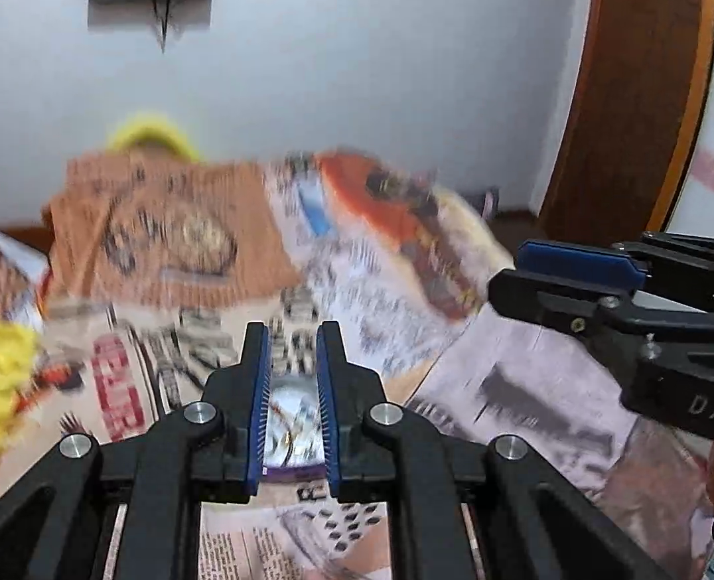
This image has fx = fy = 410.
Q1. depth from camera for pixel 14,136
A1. 947 mm

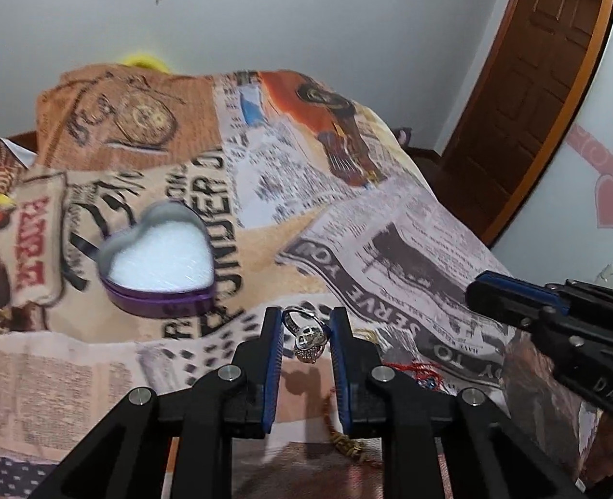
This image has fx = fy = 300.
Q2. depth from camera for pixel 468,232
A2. 384 mm

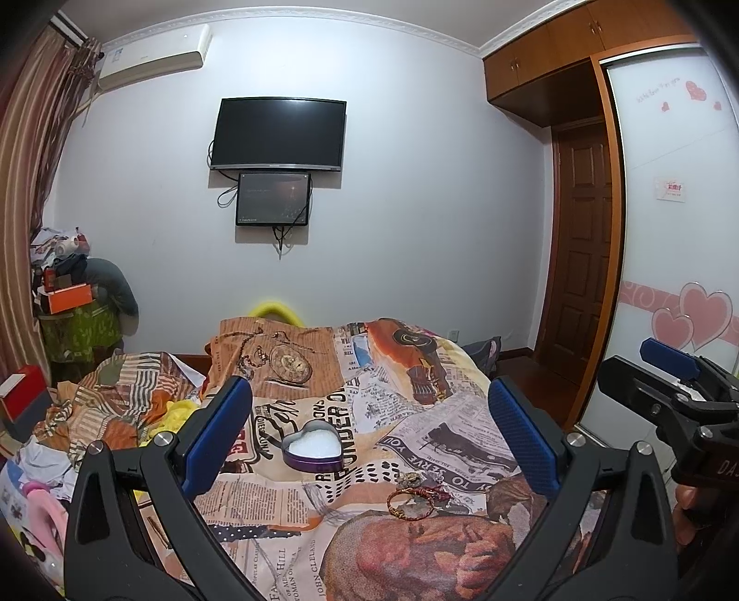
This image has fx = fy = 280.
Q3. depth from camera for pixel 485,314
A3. 2009 mm

